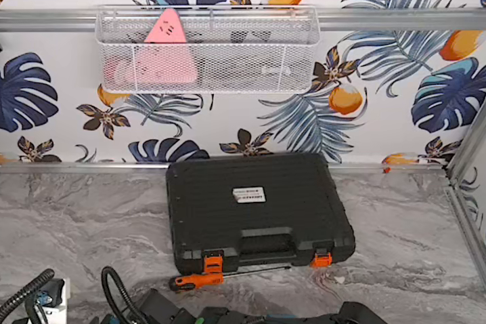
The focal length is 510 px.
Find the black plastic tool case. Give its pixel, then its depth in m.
(231, 210), 1.085 m
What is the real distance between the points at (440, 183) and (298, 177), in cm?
38.5
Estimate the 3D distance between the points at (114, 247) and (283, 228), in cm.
36.2
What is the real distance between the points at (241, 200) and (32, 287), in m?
0.69
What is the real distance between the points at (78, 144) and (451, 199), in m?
0.91
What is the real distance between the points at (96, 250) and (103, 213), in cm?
10.4
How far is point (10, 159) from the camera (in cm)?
128.6
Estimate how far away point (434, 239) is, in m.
1.11
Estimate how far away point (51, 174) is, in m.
1.23
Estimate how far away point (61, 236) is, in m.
1.12
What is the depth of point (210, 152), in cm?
126.6
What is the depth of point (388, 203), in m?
1.18
